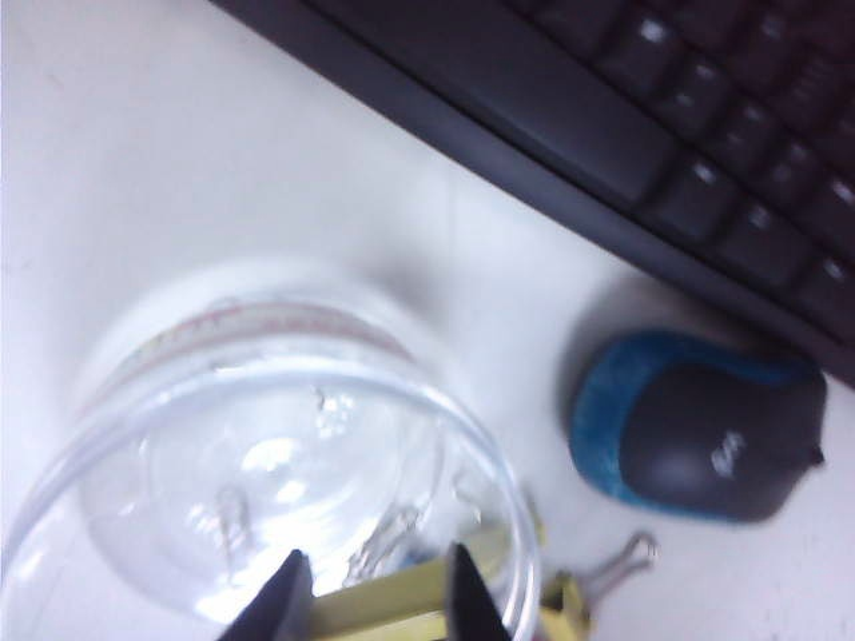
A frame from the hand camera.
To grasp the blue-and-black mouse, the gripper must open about 5.0 centimetres.
